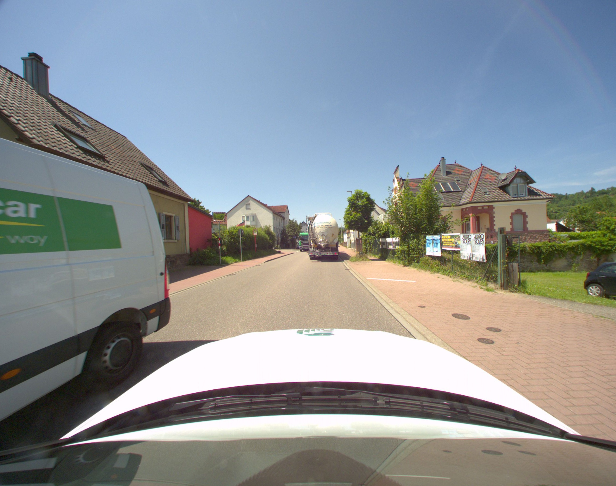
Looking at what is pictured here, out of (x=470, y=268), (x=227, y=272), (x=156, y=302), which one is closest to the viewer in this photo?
(x=156, y=302)

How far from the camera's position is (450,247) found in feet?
28.3

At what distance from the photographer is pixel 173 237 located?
3.72 meters

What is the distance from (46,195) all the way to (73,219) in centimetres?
27

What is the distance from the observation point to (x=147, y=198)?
3.32m

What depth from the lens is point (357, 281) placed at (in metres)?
8.92

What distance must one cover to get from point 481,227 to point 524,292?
96.5 ft

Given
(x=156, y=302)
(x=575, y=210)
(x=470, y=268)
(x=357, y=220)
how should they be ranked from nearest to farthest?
(x=156, y=302), (x=470, y=268), (x=357, y=220), (x=575, y=210)

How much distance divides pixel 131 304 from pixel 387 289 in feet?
20.5

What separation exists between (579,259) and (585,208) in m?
57.8

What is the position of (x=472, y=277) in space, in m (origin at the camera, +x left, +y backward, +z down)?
(-5.14, -7.41, 1.14)

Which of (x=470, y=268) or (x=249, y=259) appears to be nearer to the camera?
(x=470, y=268)

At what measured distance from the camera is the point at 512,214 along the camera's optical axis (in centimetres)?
2775

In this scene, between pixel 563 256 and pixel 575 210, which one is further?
pixel 575 210

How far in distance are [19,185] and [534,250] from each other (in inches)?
1221

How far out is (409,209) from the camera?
11304mm

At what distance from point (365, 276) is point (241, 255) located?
41.4 feet

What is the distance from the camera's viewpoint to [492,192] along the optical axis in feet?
92.4

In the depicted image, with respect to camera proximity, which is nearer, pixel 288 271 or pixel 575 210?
pixel 288 271

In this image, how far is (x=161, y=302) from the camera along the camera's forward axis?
3.51m

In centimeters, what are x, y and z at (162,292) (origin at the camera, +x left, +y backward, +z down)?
(217, -334, 73)

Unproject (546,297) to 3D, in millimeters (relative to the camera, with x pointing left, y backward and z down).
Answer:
(-5894, -5812, 1384)

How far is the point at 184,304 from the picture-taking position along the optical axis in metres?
3.79
